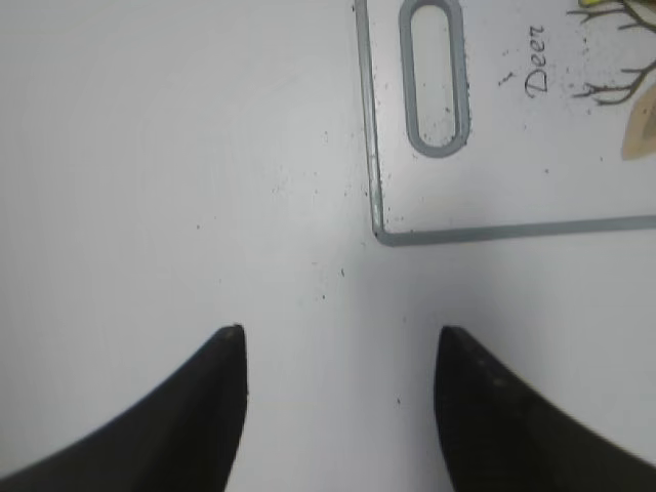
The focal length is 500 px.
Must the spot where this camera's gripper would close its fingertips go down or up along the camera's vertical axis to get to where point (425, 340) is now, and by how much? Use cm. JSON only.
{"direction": "down", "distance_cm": 4.2}

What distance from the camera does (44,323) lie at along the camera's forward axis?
36.9 cm

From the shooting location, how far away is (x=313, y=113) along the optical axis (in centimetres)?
34.1

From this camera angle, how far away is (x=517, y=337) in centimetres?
33.5

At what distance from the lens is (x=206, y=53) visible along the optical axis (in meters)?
0.346

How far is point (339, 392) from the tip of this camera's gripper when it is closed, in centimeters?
24.3

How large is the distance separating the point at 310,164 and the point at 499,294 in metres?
0.154

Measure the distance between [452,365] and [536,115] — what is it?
260mm

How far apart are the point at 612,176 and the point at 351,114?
6.68 inches

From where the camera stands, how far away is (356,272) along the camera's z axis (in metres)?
0.344

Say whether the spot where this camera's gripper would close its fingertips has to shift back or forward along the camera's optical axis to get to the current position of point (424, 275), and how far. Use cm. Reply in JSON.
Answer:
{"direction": "forward", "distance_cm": 21.9}

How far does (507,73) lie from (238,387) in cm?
28.1

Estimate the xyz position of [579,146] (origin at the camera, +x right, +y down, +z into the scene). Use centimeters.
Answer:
(15.6, -5.3, 31.8)

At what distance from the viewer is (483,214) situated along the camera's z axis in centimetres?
32.7

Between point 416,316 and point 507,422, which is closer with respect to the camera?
point 507,422

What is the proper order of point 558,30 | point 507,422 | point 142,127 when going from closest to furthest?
point 507,422 < point 558,30 < point 142,127

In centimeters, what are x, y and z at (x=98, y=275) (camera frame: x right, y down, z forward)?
(-16.6, 3.1, 36.3)

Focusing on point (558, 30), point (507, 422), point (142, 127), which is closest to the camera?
point (507, 422)

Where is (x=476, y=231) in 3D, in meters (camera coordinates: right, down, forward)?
(0.095, 0.000, 0.328)

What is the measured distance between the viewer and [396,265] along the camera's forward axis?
1.118ft

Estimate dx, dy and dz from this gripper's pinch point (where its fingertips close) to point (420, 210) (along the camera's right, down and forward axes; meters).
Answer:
(0.057, -0.046, 0.211)

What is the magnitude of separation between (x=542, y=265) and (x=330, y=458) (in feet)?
0.641

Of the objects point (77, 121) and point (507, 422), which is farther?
point (77, 121)

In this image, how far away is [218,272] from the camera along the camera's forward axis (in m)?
0.354

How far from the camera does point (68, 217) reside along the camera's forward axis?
1.192ft

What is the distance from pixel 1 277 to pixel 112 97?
0.509ft

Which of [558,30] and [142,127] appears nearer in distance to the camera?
[558,30]
